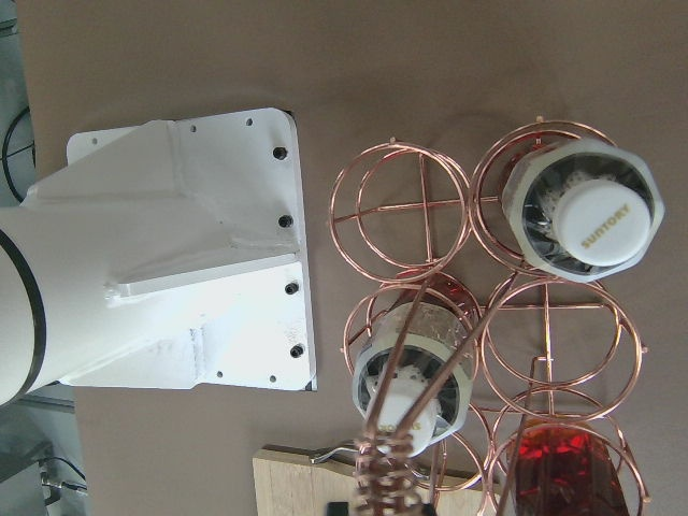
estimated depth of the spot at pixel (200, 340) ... 50 centimetres
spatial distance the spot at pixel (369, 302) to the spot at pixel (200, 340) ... 18 centimetres
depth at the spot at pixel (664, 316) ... 37 centimetres
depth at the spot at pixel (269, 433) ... 51 centimetres
